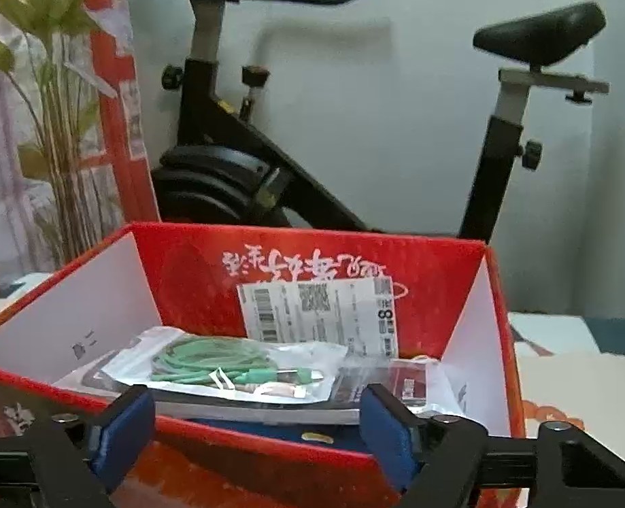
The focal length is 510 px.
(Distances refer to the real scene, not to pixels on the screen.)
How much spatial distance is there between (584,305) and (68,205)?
3.484ft

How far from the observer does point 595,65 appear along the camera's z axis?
37.17 inches

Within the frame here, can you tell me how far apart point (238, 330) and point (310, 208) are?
0.564 meters

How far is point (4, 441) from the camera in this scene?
0.081 metres

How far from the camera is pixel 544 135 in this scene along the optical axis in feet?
3.461

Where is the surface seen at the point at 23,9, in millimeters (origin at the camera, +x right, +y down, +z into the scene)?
(-389, -347, 559)

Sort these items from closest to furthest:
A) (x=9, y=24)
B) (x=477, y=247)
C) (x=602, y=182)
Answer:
(x=477, y=247)
(x=9, y=24)
(x=602, y=182)

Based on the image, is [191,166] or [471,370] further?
[191,166]

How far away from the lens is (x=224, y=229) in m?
0.401

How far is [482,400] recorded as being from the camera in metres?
0.244

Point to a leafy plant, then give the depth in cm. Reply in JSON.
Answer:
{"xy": [43, 3], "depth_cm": 59.1}

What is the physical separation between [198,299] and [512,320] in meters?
0.321

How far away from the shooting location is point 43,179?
65.1 cm

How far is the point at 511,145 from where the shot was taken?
81.7 centimetres

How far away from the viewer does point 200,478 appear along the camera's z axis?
0.652ft

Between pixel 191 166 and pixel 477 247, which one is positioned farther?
pixel 191 166

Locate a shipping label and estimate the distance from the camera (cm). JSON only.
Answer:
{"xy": [315, 309], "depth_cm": 40.3}

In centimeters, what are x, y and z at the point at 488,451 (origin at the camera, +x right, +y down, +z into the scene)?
(3.6, 3.9, 9.2)

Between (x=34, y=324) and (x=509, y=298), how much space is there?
1.160m
